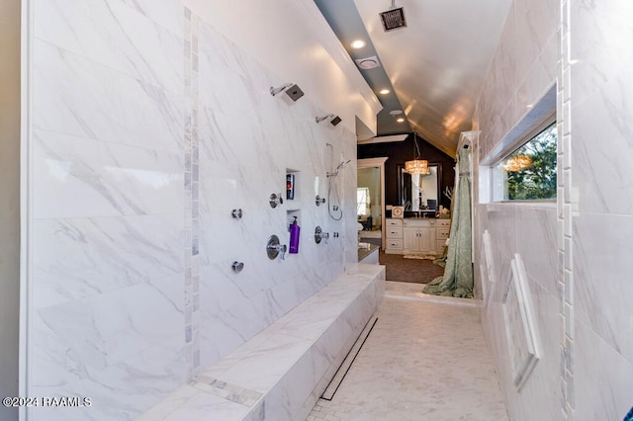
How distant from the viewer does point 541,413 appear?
1139 mm

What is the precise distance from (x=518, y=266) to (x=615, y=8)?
1120 millimetres

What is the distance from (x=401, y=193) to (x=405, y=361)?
5.40 m

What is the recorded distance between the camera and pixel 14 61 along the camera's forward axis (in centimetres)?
91

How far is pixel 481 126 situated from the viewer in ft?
8.58

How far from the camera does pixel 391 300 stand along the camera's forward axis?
3.72 m

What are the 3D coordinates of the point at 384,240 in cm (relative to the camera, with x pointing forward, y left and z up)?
(711, -163, -73)

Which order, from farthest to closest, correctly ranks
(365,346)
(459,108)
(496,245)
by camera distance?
(459,108) > (365,346) > (496,245)

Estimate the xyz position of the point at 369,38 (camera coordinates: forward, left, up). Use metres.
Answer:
(2.98, -0.53, 1.74)

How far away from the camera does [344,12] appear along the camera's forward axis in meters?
2.67

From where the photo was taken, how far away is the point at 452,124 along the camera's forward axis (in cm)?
441

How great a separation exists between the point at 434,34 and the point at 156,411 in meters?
2.99

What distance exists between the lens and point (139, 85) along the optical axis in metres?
1.20

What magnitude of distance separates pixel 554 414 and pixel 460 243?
9.96 ft

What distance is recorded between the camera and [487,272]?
2400 millimetres

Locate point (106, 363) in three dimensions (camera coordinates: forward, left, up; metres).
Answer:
(1.07, 0.76, -0.55)

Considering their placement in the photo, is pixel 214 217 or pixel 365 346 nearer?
pixel 214 217

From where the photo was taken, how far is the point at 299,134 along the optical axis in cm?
244

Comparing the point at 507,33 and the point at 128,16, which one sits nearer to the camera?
the point at 128,16

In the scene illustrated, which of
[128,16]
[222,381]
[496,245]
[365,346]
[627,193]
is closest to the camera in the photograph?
[627,193]

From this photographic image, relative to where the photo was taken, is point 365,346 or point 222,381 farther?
point 365,346

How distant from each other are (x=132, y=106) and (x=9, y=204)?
52cm

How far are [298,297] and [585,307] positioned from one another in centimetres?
192
